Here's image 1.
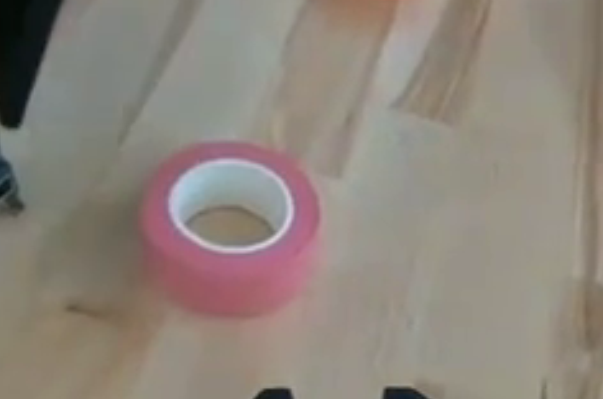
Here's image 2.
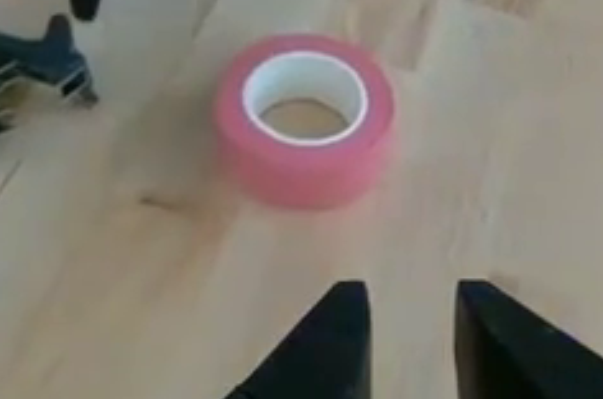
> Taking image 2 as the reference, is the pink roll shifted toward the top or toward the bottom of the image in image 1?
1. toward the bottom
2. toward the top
1
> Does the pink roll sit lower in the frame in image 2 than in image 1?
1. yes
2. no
2
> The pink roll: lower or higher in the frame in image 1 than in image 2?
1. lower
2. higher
1
